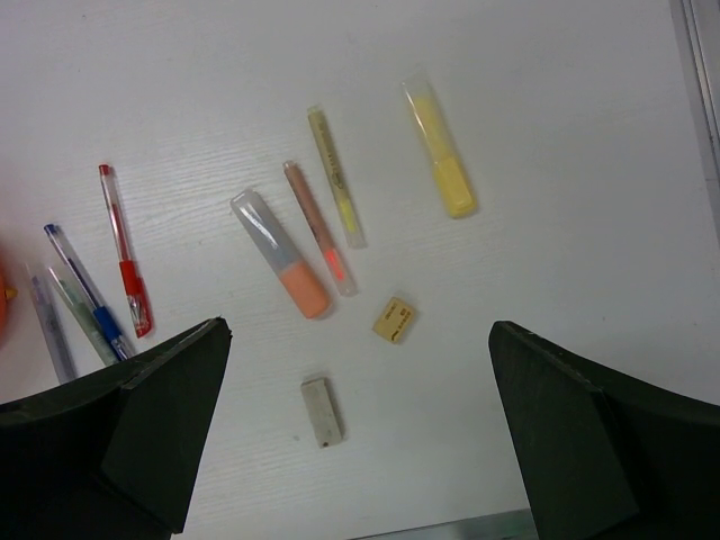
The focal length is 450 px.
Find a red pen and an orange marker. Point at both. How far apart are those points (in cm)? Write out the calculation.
Red pen: at (131, 280), depth ≈ 36.8 cm
Orange marker: at (263, 227), depth ≈ 36.7 cm
Gap across the image ≈ 12.0 cm
Depth gap = 36.8 - 36.7 = 0.1 cm
Distance = √(gap across the image² + depth gap²) = √(12.0² + 0.1²) = 12.0 cm
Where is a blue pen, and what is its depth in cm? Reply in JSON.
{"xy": [110, 331], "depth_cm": 36.8}
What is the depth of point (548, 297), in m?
0.36
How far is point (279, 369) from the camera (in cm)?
36.9
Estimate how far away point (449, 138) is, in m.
0.36
